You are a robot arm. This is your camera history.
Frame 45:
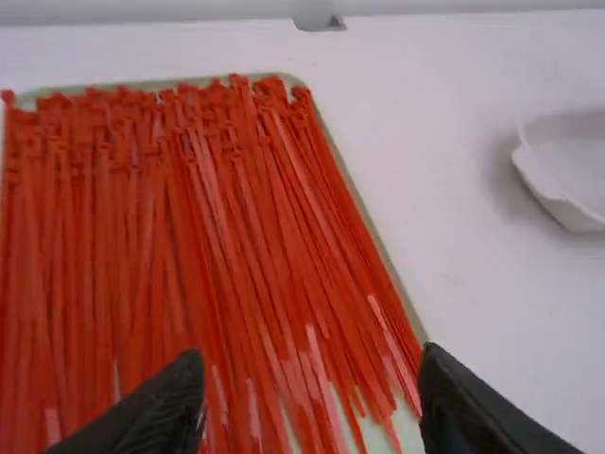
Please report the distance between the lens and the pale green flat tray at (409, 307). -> around 10.5 in
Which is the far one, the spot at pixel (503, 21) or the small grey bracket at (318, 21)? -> the spot at pixel (503, 21)
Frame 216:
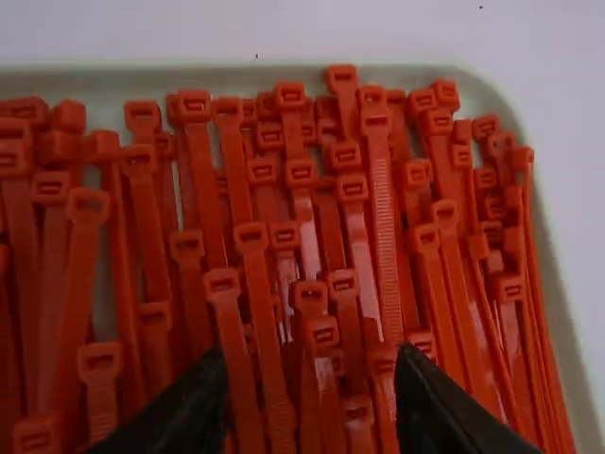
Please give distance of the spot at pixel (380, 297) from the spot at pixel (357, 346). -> around 0.6 in
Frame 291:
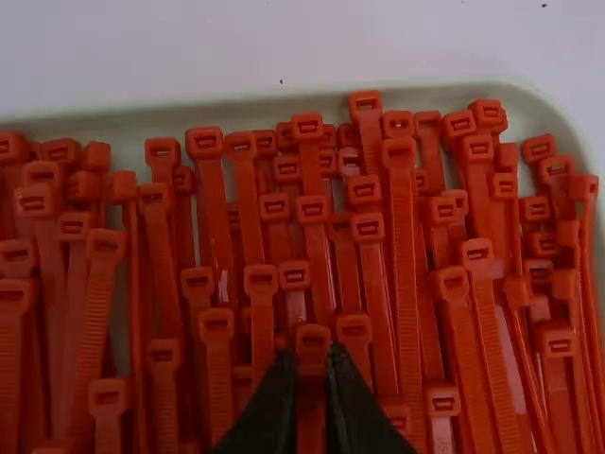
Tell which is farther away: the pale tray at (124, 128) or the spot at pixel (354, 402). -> the pale tray at (124, 128)
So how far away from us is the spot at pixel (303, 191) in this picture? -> around 4.3 in
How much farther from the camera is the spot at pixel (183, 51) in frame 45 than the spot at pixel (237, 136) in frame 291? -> 11.2 in
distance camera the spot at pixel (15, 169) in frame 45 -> around 10.6 in
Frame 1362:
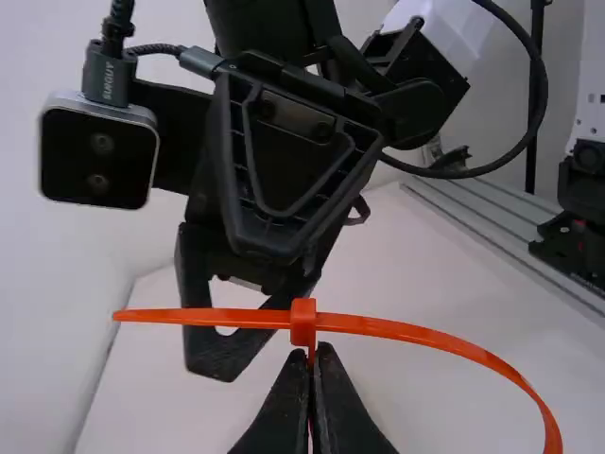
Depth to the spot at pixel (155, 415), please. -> around 19.7 in
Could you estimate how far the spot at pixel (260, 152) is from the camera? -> around 5.4 in
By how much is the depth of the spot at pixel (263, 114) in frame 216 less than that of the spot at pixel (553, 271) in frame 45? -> 7.9 in
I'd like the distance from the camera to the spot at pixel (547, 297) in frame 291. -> around 4.3 in
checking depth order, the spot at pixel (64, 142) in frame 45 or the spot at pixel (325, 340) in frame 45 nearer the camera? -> the spot at pixel (325, 340) in frame 45
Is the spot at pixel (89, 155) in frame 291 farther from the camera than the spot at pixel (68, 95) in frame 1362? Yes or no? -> no
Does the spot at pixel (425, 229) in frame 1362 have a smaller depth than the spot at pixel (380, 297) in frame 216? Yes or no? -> no
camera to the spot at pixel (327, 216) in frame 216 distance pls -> around 4.4 in
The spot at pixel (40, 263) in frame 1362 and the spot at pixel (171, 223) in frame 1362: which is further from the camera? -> the spot at pixel (171, 223) in frame 1362
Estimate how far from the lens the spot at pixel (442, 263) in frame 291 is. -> around 4.2 in
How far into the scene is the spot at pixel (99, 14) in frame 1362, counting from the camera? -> around 26.6 in
